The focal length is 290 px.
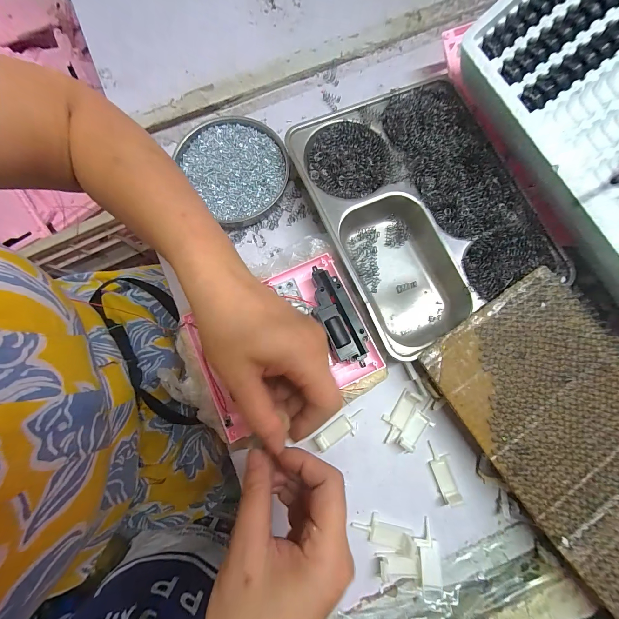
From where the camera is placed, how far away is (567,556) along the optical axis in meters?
0.242

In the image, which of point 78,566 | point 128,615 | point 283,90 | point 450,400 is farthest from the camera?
point 128,615

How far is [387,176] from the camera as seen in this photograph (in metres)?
0.314

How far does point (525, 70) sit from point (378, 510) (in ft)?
1.482

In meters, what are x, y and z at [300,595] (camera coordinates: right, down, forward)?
(-0.005, 0.143, 0.144)

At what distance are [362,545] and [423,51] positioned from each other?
602mm

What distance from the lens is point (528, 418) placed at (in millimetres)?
266

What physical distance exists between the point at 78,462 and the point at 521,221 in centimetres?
43.5

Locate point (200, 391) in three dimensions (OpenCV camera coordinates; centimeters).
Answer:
(-10.6, 8.0, 27.9)

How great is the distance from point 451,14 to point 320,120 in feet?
0.880

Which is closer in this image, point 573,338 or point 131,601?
point 573,338

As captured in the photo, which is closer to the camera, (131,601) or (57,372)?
(57,372)

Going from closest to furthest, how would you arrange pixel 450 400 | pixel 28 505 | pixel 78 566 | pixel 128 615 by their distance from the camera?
pixel 28 505, pixel 450 400, pixel 78 566, pixel 128 615

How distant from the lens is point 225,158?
34.9 centimetres

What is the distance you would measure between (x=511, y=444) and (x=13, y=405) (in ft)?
1.225

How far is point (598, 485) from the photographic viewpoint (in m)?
0.256

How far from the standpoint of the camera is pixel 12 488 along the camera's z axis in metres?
0.155

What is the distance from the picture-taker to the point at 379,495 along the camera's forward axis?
29.2 centimetres

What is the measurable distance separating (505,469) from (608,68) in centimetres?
36.1

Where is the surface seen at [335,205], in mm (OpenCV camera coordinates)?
(27, -111, 306)

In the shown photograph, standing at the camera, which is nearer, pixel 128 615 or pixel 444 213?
pixel 444 213

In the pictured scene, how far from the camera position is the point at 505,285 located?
29.0 cm

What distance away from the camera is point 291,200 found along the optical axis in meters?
0.352
